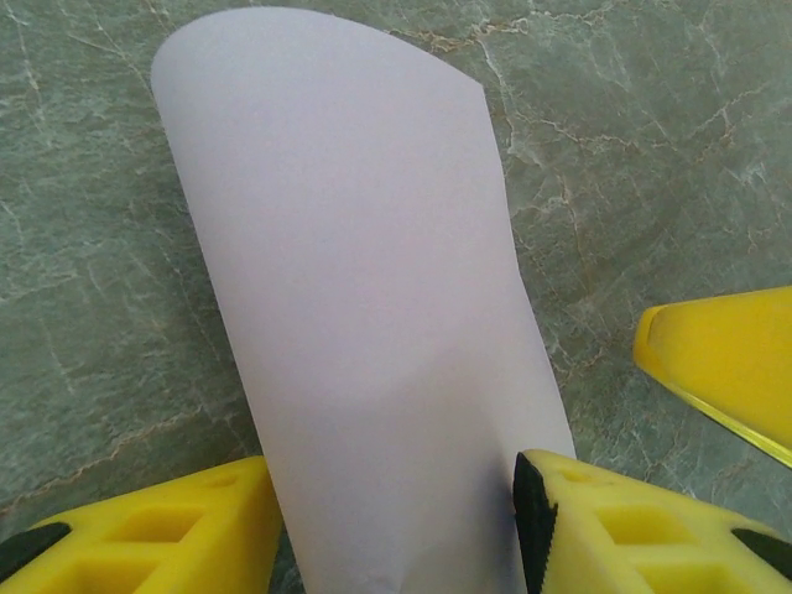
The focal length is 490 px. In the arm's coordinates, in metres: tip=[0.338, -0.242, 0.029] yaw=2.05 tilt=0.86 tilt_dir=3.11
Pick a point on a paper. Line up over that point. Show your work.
Paper: at (334, 149)
Where the gripper would land: (396, 478)
Gap right in the picture ≈ -0.022 m
Gap up in the picture ≈ 0.053 m
Picture right, in the arm's axes = (cos(yaw), sin(yaw)) = (cos(2.05), sin(2.05)) = (-0.461, 0.887)
Picture up, in the arm's axes = (-sin(yaw), cos(yaw)) = (-0.887, -0.461)
Move = gap right × picture right + gap up × picture up = -0.022 × (-0.461, 0.887) + 0.053 × (-0.887, -0.461) = (-0.037, -0.044) m
Target = tip + move = (0.338, -0.242) + (-0.037, -0.044) = (0.301, -0.286) m
Length of the move = √((-0.037)² + (-0.044)²) = 0.057 m
Lined up before moving (within 0.02 m)? 0.057 ≥ 0.02, so no
